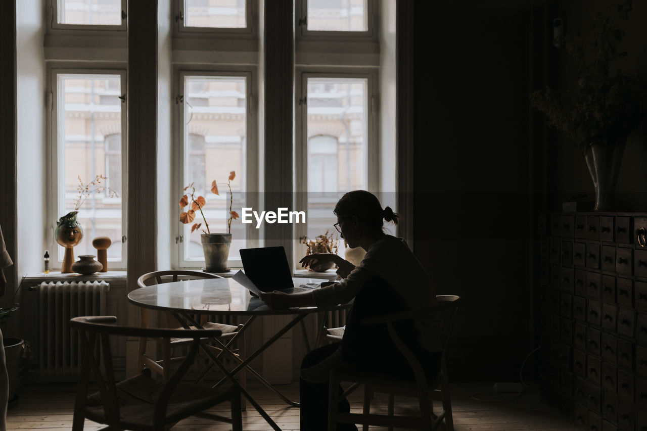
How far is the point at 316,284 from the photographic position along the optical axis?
110 inches

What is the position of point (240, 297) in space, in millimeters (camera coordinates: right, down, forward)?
(-390, 389, 2500)

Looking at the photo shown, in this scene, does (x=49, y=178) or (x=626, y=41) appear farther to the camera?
(x=49, y=178)

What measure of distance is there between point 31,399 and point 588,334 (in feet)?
11.3

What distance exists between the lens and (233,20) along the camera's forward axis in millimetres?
4250

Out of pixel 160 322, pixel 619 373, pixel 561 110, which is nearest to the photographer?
pixel 619 373

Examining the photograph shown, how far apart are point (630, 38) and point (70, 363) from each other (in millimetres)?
4161

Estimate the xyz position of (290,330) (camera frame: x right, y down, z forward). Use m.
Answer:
(-0.24, 0.84, 3.87)

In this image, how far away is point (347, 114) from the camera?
4.32 metres

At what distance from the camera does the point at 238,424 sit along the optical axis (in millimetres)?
1901

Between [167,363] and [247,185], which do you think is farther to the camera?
[247,185]

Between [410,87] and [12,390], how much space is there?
131 inches

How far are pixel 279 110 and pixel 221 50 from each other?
2.61 ft

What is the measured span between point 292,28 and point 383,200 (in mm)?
1476

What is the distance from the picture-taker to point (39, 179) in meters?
4.03

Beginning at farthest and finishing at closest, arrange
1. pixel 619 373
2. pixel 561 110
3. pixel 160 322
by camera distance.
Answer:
pixel 160 322
pixel 561 110
pixel 619 373

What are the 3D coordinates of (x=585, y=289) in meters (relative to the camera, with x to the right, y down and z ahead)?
(1.43, 0.41, 2.90)

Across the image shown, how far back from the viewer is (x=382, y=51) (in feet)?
13.8

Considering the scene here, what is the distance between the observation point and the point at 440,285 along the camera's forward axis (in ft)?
12.8

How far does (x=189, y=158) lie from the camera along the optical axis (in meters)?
4.25

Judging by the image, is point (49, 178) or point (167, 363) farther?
point (49, 178)

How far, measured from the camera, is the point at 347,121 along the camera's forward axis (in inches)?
170

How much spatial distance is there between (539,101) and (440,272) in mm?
1392
